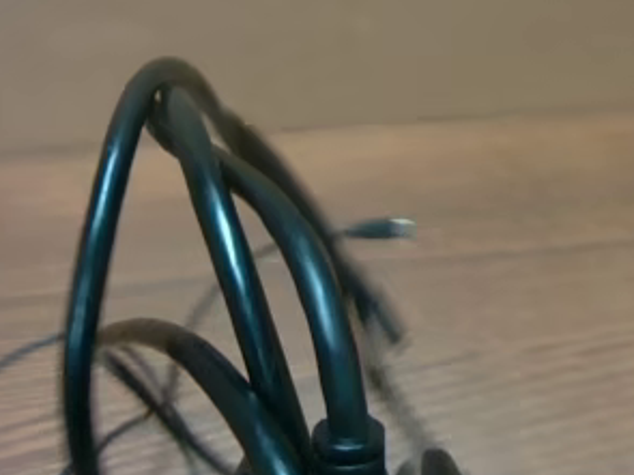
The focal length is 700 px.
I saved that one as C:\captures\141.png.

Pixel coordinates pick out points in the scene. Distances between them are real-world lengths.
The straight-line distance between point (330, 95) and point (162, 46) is 15.0 centimeters.
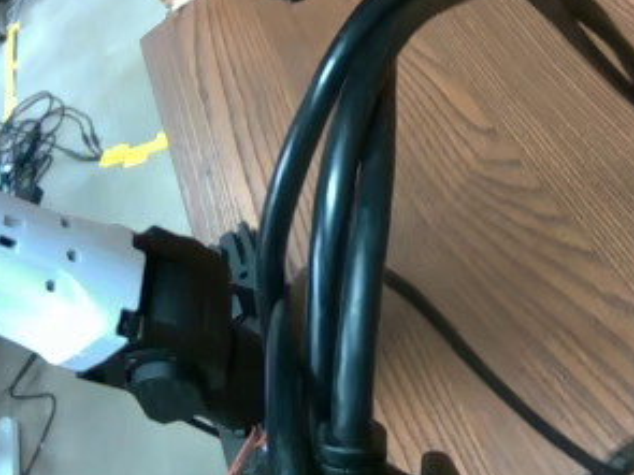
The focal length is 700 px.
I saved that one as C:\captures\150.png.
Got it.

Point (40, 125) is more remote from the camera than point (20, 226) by 280.4 centimeters.
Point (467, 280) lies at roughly 46.3 centimeters from the camera.
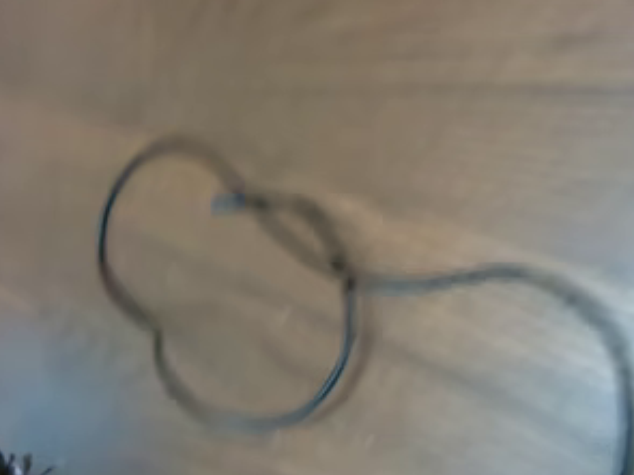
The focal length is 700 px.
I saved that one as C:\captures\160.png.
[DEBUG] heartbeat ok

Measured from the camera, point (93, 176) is 59.9 centimeters away.
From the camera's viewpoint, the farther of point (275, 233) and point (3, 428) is point (3, 428).
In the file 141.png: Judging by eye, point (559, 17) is 60.1 centimeters from the camera.
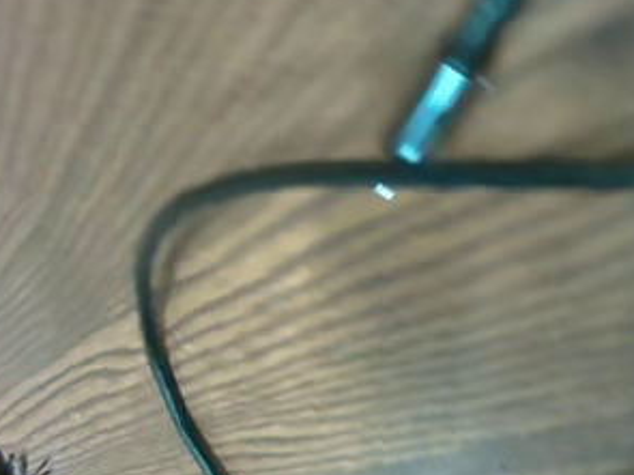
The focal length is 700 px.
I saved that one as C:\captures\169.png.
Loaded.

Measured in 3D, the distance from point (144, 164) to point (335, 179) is 6.3 centimeters.
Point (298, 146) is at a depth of 15.8 centimeters.
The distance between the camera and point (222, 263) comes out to 19.0 centimeters.
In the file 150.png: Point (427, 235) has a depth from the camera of 50.0 centimeters.
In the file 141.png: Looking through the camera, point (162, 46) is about 57.2 centimeters away.
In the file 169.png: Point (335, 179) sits 15.5 centimeters from the camera.
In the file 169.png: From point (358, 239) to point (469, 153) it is 3.7 centimeters.
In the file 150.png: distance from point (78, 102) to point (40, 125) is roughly 22.4 centimeters
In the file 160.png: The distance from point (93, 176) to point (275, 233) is 20.8 centimeters.
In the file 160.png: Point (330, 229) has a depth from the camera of 44.7 centimeters.
